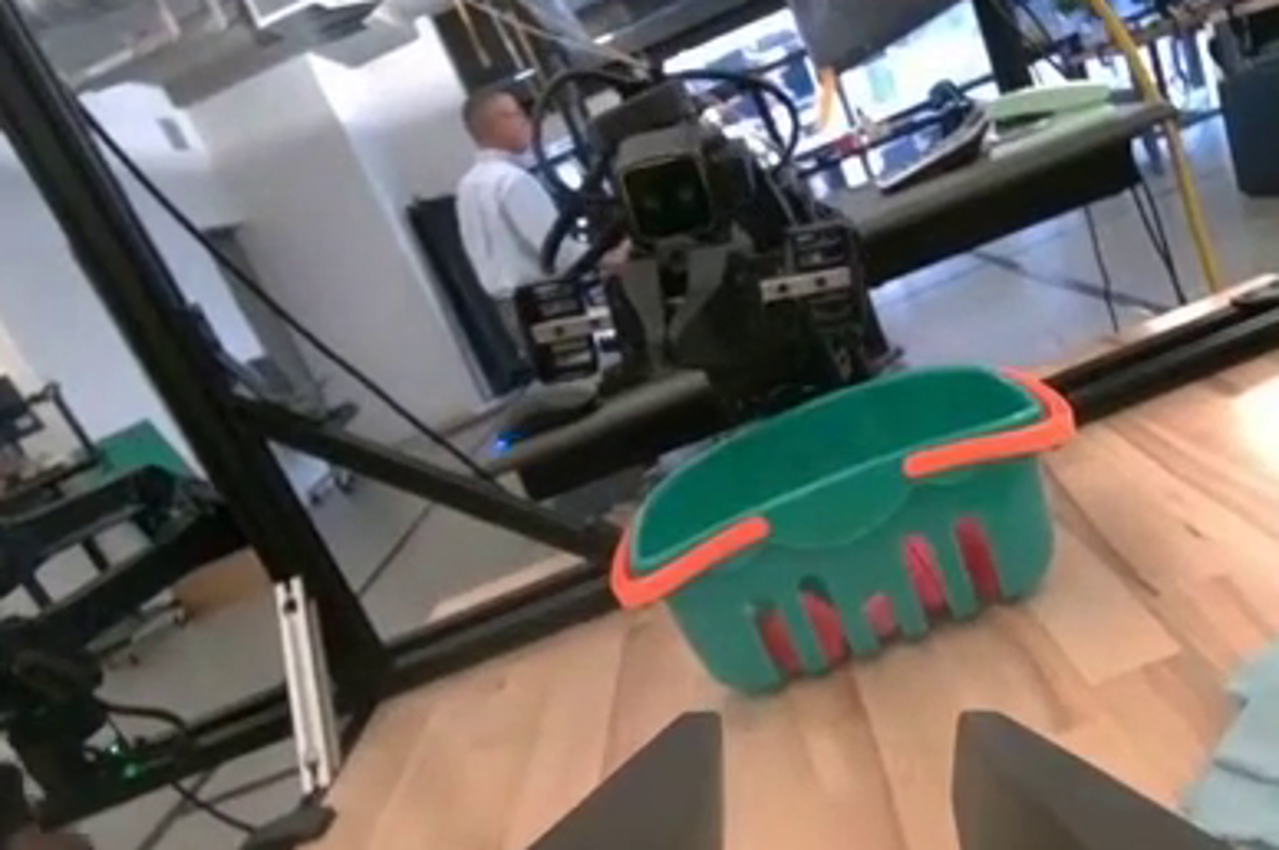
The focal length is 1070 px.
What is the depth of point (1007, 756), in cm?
9.3
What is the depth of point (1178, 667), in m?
0.436
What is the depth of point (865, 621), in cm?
52.8
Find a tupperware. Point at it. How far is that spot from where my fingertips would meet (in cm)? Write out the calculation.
Where the fingertips would meet: at (855, 745), depth ≈ 10.9 cm
Tupperware: at (862, 505), depth ≈ 49.0 cm
Ahead = object depth − fingertip depth = 49.0 − 10.9 = 38.1 cm
Right of the fingertips ≈ 4.0 cm
Down from the fingertips ≈ -4.5 cm
Total distance = √(ahead² + right² + down²) = √(38.1² + 4.0² + (-4.5)²) = 38.6 cm
